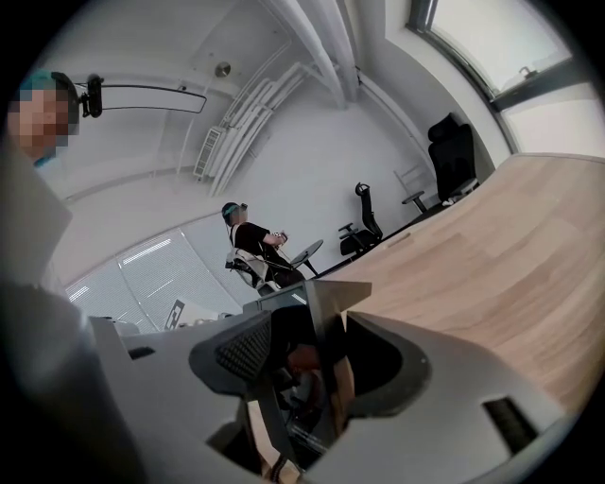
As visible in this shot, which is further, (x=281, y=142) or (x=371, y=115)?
(x=281, y=142)

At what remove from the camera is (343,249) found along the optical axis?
190.4 cm

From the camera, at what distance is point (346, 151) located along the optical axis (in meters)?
1.793

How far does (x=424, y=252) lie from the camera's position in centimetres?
34.7

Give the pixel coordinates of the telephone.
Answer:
(325, 317)

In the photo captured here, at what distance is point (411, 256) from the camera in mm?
383

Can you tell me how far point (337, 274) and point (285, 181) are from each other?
6.719 ft

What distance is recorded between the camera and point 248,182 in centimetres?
256.2

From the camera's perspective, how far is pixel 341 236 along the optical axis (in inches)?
66.39

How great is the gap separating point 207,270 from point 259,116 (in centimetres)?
243.8

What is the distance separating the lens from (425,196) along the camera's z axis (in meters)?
1.486

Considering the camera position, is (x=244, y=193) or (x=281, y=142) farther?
(x=244, y=193)

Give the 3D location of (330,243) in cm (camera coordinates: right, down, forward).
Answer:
(43.1, 3.2, 236.2)

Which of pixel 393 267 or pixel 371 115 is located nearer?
pixel 393 267

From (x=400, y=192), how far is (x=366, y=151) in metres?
0.726

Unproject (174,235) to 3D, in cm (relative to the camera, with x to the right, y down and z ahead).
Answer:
(-198.8, -8.7, 175.2)

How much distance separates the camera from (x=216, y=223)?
92.66 inches

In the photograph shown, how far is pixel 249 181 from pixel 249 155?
488 millimetres
